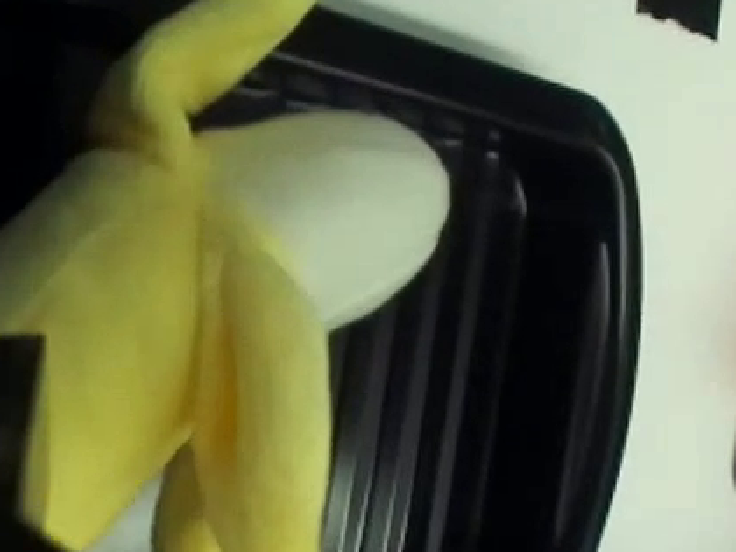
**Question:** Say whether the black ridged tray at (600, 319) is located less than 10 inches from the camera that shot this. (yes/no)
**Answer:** no

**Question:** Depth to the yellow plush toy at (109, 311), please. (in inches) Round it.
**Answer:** about 8 inches

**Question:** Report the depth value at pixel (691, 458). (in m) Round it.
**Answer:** about 0.46 metres

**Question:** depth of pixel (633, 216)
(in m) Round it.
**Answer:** about 0.35 metres

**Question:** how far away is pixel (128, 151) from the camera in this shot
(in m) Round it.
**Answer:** about 0.22 metres

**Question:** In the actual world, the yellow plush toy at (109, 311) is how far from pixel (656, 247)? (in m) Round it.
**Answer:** about 0.26 metres

